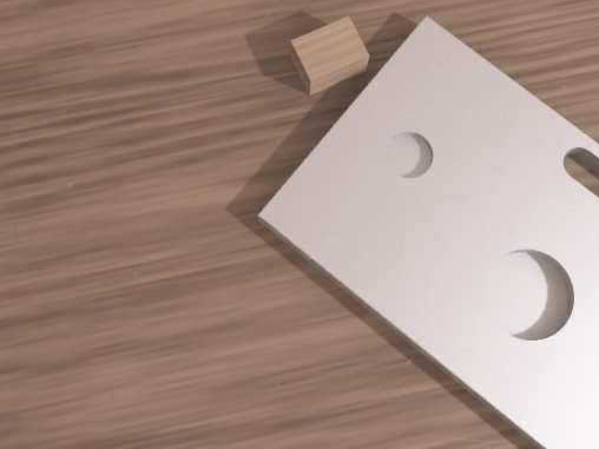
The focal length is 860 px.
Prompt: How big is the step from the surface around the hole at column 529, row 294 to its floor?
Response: 10 millimeters.

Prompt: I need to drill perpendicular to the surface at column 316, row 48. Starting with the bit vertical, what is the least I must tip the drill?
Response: 0 degrees.

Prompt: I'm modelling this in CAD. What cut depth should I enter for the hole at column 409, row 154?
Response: 5 millimeters.

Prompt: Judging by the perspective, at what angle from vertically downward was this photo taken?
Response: 10 degrees.

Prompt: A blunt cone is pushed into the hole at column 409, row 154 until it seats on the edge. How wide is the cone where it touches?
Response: 22 millimeters.

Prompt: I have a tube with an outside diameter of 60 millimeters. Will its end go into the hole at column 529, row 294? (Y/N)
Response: N.

